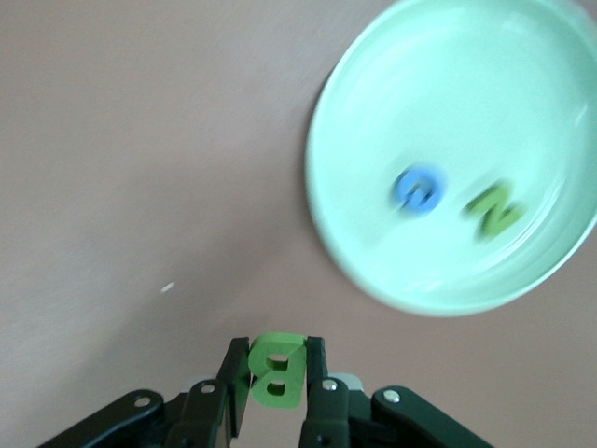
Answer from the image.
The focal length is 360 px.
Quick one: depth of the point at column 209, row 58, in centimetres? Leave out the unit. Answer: 21.5
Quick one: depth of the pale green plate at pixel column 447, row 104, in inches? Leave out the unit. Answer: 9.1
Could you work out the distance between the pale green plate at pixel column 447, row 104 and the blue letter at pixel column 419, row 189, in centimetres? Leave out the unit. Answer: 5.7
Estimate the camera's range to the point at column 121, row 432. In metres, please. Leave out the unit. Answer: 0.096
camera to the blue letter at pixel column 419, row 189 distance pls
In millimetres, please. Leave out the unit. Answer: 237
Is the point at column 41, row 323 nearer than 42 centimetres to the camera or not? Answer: yes
